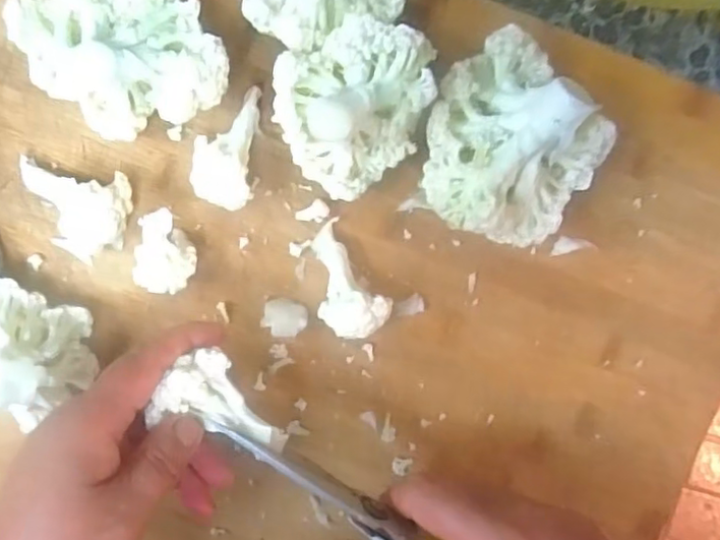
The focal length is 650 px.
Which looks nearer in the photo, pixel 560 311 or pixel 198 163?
pixel 198 163

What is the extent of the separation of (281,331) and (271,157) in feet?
0.312

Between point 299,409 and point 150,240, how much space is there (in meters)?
0.122

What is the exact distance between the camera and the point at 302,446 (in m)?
0.354

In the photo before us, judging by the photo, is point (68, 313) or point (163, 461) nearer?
point (163, 461)

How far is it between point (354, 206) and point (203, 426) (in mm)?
149

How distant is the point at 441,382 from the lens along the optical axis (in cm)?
36.9

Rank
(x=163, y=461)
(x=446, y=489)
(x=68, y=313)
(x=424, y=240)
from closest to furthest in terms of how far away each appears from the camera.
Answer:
(x=163, y=461) < (x=446, y=489) < (x=68, y=313) < (x=424, y=240)

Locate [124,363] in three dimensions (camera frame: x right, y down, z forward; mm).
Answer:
(-102, 40, 271)

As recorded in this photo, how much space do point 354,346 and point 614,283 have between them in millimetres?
145

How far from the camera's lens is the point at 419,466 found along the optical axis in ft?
1.189

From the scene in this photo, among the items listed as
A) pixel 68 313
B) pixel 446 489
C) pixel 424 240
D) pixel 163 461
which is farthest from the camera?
pixel 424 240

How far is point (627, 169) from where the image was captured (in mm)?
388

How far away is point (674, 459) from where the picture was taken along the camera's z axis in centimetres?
38.3

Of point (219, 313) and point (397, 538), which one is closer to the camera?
point (397, 538)

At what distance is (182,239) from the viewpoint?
0.349 metres

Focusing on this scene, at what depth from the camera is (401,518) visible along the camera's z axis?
0.296m

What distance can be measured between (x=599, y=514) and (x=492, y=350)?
0.355ft

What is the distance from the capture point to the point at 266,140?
0.363 m

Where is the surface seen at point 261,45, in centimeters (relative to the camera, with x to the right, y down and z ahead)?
(-5.5, -11.9, 36.5)

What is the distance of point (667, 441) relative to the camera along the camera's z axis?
15.12 inches

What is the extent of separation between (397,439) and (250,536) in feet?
0.324

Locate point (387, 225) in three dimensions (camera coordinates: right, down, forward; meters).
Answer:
(0.014, -0.023, 0.371)
